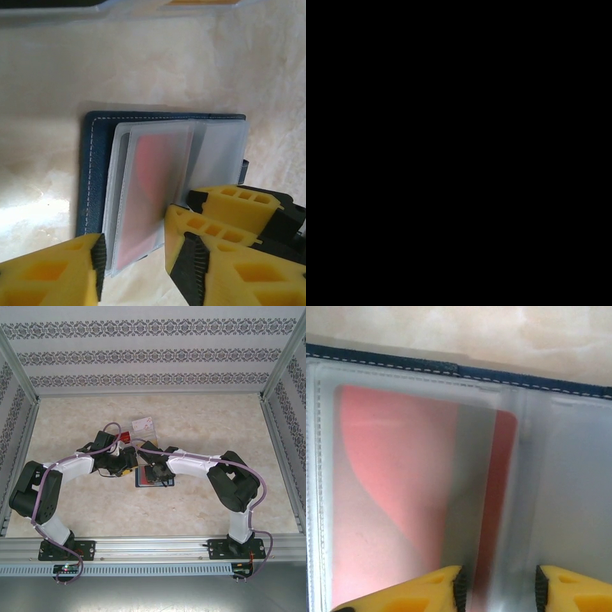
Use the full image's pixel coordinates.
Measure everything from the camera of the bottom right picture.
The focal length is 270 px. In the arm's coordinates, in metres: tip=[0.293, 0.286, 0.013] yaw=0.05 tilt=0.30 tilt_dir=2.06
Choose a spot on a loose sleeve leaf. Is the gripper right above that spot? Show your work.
Loose sleeve leaf: at (467, 504)
Going straight down, the gripper lands at: (502, 578)
Error right in the image ≈ -0.011 m
Error up in the image ≈ 0.027 m
Image right, in the arm's axes = (cos(yaw), sin(yaw)) = (cos(0.05), sin(0.05)) = (0.999, 0.050)
Image up, in the arm's axes = (-sin(yaw), cos(yaw)) = (-0.050, 0.999)
Move = error right × image right + error up × image up = -0.011 × (0.999, 0.050) + 0.027 × (-0.050, 0.999) = (-0.012, 0.026) m
New position = tip + move = (0.293, 0.286) + (-0.012, 0.026) = (0.281, 0.312) m
Length of the move = √((-0.012)² + 0.026²) = 0.029 m
Lined up (within 0.02 m)? 0.029 ≥ 0.02, so no
